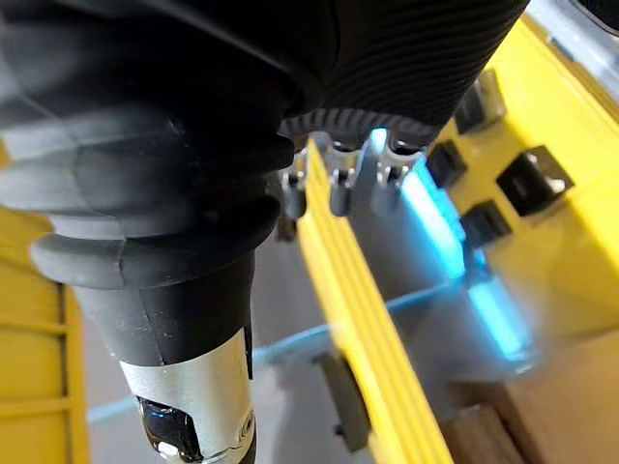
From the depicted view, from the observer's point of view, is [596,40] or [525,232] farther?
[525,232]

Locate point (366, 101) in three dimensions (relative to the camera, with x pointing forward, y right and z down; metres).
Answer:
(0.088, 0.019, -0.043)

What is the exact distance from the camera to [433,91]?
0.283ft

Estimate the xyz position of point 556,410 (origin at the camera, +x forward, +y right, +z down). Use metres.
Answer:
(0.470, 0.409, 0.267)

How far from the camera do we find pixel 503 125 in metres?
0.598

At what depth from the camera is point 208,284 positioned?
0.067m

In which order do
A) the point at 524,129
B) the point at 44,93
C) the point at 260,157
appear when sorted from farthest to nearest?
the point at 524,129 → the point at 260,157 → the point at 44,93

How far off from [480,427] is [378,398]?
0.254 metres

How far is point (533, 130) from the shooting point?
54.4 cm

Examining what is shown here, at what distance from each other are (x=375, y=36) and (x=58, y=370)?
90.8 cm

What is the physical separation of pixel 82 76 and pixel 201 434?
0.092 m

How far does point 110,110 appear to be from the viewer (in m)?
0.045

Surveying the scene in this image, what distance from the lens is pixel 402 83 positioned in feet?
0.270

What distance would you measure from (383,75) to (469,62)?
2.2cm

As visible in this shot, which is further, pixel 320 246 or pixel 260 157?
pixel 320 246

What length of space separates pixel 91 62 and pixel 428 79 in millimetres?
79

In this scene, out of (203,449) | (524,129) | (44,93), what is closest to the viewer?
(44,93)

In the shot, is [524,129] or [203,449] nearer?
[203,449]

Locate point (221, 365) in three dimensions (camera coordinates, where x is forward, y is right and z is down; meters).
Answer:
(0.084, -0.023, 0.035)

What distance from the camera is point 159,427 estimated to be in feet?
0.287

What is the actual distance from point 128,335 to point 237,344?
0.094ft

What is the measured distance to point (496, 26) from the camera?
68 mm

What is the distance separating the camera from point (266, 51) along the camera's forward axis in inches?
2.13
